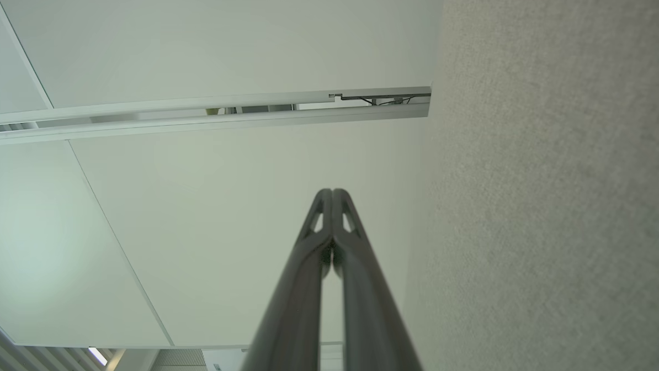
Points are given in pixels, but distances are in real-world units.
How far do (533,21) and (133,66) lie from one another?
0.773 m

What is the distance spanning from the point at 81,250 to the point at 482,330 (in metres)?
1.101

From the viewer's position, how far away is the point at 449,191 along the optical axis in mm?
265

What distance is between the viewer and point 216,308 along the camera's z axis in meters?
0.951

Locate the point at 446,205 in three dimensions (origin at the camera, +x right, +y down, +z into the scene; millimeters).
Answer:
(120, 20, 269)

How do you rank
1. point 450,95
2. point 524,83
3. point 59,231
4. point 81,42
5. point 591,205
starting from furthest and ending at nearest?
1. point 59,231
2. point 81,42
3. point 450,95
4. point 524,83
5. point 591,205

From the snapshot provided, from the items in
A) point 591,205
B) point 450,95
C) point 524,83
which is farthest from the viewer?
point 450,95

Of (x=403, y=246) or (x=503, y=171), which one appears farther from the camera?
(x=403, y=246)

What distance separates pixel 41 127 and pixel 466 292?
3.262 feet

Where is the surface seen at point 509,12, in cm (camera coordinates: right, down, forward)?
(11.7, -11.3, 17.5)

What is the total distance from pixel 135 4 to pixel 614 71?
2.659 ft

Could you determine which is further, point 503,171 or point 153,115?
point 153,115

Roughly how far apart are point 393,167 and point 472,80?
57.8 centimetres

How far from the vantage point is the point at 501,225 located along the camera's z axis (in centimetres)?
18.3

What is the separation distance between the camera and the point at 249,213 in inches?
32.77

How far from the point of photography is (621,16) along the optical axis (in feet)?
0.348

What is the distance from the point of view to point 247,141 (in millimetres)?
748

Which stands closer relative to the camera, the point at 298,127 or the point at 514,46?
the point at 514,46

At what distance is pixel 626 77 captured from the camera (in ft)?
0.344

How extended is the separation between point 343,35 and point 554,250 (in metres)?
0.651

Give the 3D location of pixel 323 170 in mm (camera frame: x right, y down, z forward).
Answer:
(-18, -43, 790)

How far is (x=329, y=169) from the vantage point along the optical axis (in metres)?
0.790

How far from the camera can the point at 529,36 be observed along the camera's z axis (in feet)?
0.519
